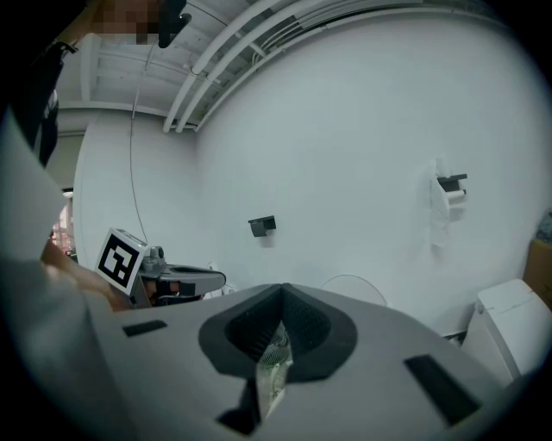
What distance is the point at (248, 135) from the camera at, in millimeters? Approximately 997 millimeters.
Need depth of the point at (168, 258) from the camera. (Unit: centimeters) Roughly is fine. Somewhere near 120 centimeters.
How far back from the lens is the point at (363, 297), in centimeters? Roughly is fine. Approximately 37 centimeters.
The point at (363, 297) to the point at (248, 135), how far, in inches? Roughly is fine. 51 inches or so.
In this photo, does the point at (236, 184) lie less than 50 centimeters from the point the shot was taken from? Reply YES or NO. NO
